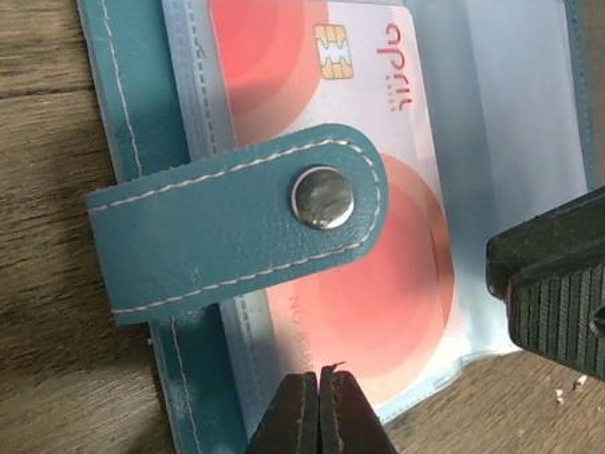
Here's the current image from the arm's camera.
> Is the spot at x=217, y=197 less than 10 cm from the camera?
Yes.
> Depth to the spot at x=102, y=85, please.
From the lens, the spot at x=102, y=85 is about 8.9 cm away.
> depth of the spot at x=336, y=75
From where the picture was taken, the spot at x=336, y=75 is about 10.8 cm away.
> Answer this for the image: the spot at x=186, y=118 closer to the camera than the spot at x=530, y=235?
Yes.
